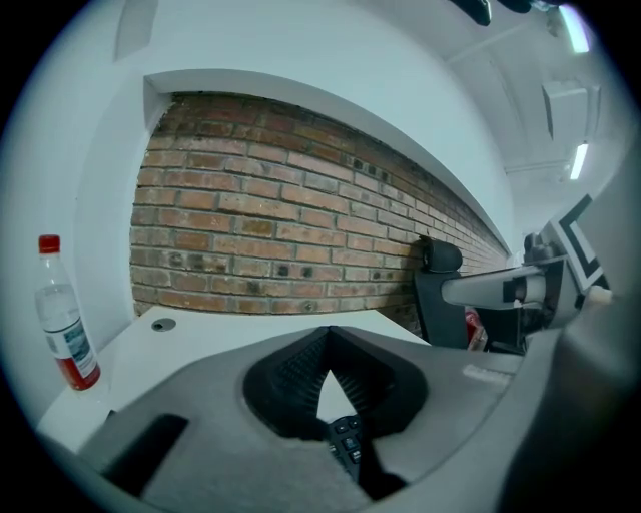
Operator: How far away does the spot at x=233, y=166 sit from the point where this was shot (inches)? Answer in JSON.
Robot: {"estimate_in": 14.3}
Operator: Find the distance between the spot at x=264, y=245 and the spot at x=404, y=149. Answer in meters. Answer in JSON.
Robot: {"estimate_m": 0.632}
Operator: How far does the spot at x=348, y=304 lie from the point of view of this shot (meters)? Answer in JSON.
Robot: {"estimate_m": 0.551}
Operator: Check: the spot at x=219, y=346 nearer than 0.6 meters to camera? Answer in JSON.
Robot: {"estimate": true}
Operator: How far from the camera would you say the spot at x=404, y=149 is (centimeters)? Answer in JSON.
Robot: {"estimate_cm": 49.1}
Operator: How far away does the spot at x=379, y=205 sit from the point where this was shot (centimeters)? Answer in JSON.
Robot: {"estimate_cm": 56.1}
